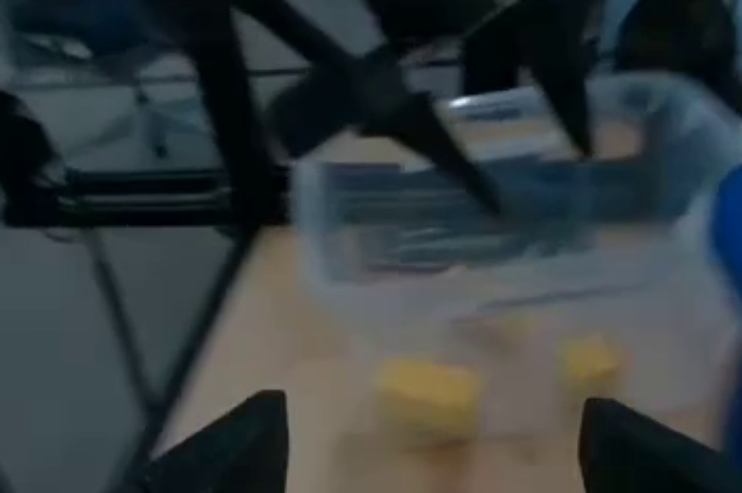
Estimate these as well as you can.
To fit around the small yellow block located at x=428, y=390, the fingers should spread 4.3 centimeters.
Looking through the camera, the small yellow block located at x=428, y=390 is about 42.5 centimeters away.
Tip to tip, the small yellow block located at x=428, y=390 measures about 6.3 centimeters.
